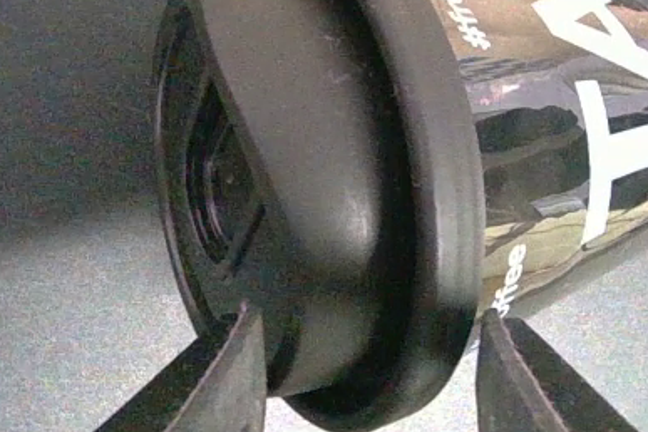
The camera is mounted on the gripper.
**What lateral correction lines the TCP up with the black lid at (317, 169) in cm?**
left: 0.7 centimetres

